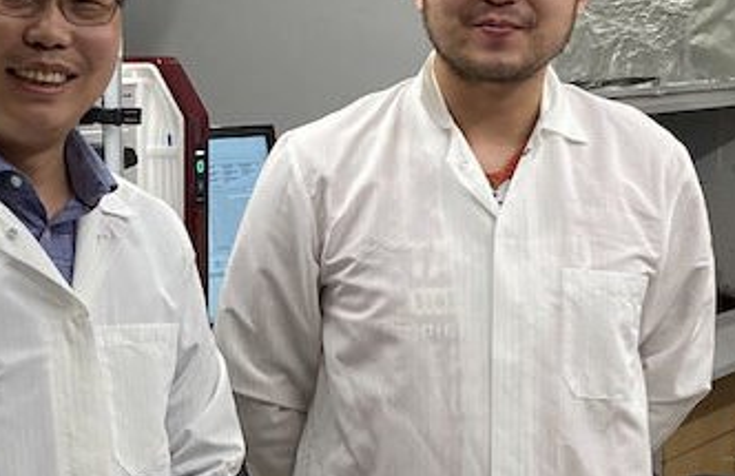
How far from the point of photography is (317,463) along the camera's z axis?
6.93ft

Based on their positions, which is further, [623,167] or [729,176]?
[729,176]

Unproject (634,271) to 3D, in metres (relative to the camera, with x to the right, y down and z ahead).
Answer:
(0.30, 0.04, 2.12)

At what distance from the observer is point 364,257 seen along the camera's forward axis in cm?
209

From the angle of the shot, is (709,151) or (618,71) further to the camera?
(709,151)

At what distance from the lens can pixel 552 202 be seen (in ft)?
6.88

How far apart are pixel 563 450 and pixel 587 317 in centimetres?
15

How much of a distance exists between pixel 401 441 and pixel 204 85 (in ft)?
4.55

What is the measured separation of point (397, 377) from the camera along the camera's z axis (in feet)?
6.75

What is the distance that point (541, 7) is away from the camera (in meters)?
2.03

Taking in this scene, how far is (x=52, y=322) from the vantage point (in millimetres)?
1544

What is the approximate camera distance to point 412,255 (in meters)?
2.08

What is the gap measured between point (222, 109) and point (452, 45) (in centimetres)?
129

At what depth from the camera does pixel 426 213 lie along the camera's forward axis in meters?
2.09

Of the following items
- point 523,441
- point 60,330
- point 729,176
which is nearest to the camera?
point 60,330

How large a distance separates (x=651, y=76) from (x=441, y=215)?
1.65m

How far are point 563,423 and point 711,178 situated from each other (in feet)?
8.45

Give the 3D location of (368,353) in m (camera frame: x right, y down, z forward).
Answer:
(0.00, 0.13, 2.08)

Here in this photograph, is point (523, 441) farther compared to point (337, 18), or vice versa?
point (337, 18)

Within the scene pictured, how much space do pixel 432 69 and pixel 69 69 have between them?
681mm

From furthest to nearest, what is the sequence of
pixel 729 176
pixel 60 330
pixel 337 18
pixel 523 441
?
1. pixel 729 176
2. pixel 337 18
3. pixel 523 441
4. pixel 60 330

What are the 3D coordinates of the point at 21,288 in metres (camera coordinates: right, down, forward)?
(-0.29, 0.04, 1.54)

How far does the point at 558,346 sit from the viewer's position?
2.06 meters
